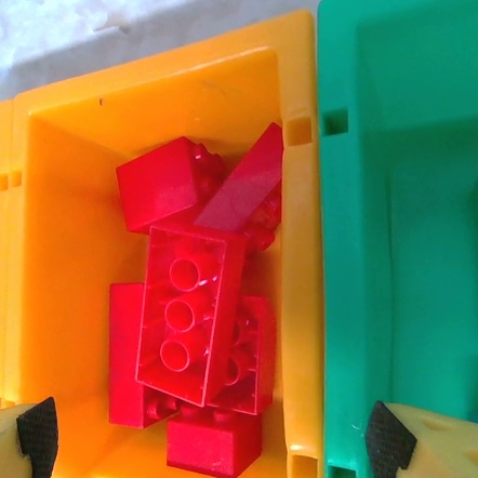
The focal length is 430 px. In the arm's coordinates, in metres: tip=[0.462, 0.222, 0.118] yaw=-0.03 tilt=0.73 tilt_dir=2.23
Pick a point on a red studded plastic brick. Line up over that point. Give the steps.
Red studded plastic brick: at (215, 442)
Where the gripper would land: (324, 365)
Offset right in the image ≈ -0.036 m
Offset up in the image ≈ -0.029 m
Image right, in the arm's axes = (cos(yaw), sin(yaw)) = (cos(-0.03), sin(-0.03)) = (1.000, -0.030)
Image up, in the arm's axes = (-sin(yaw), cos(yaw)) = (0.030, 1.000)
Move = offset right · image right + offset up · image up = -0.036 · (1.000, -0.030) + (-0.029) · (0.030, 1.000) = (-0.037, -0.028) m
Goal = tip + move = (0.462, 0.222) + (-0.037, -0.028) = (0.425, 0.194) m
Length of the move = √((-0.037)² + (-0.028)²) = 0.046 m
Already lined up (within 0.02 m)? 0.046 ≥ 0.02, so no
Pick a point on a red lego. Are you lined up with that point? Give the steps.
Red lego: at (170, 181)
Where the gripper would land: (324, 365)
Offset right in the image ≈ -0.056 m
Offset up in the image ≈ 0.079 m
Image right, in the arm's axes = (cos(yaw), sin(yaw)) = (cos(-0.03), sin(-0.03)) = (1.000, -0.030)
Image up, in the arm's axes = (-sin(yaw), cos(yaw)) = (0.030, 1.000)
Move = offset right · image right + offset up · image up = -0.056 · (1.000, -0.030) + 0.079 · (0.030, 1.000) = (-0.054, 0.081) m
Goal = tip + move = (0.462, 0.222) + (-0.054, 0.081) = (0.408, 0.303) m
Length of the move = √((-0.054)² + 0.081²) = 0.097 m
Lined up (within 0.02 m)? 0.097 ≥ 0.02, so no
